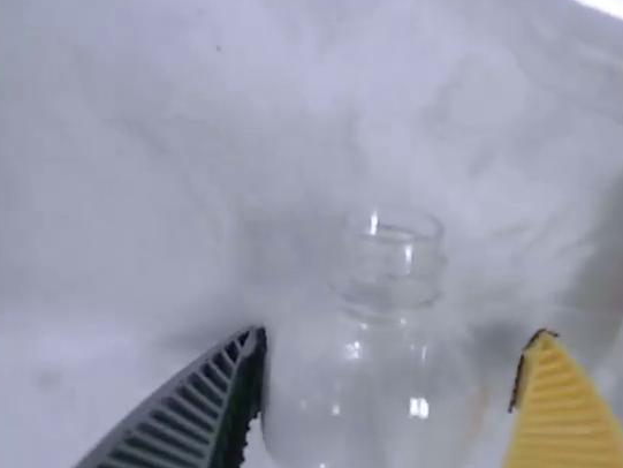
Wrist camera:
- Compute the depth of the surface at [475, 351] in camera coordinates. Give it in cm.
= 12.1
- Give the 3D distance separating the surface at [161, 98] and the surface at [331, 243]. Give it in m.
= 0.044
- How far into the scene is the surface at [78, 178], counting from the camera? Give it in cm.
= 10.5
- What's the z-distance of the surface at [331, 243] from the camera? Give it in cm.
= 11.0
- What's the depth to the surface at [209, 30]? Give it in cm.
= 9.7
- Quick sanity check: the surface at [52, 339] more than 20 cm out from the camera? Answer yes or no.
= No
